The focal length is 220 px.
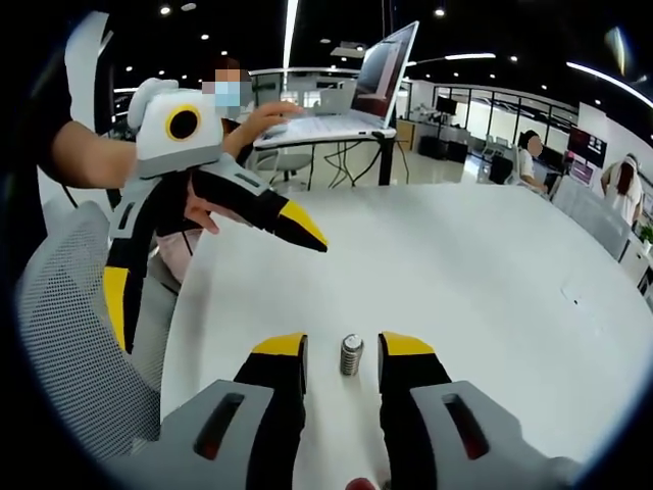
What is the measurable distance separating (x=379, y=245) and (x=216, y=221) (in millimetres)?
309

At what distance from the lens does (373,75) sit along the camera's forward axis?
417mm

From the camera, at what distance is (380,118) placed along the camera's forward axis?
368 millimetres

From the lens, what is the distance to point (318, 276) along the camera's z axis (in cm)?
26.8

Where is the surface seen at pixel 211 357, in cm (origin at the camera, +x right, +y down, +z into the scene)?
(-12.1, 11.4, 16.4)

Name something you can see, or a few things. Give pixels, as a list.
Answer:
- grey mesh chair (77, 307)
- small upright metal spring (352, 353)

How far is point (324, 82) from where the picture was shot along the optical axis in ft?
14.19

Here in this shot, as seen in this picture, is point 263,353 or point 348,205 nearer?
point 263,353

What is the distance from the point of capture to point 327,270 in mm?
278

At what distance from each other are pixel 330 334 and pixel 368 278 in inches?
3.67

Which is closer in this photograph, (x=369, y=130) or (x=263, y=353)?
(x=263, y=353)

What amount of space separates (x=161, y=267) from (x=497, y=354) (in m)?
1.09

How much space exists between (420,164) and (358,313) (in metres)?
4.13

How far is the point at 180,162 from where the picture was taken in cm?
13.2

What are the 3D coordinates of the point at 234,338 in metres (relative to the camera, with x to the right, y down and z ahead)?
(-0.103, 0.098, 0.187)

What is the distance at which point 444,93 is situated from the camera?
4.38m

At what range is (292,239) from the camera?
17.2 cm

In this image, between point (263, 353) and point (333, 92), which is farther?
point (333, 92)
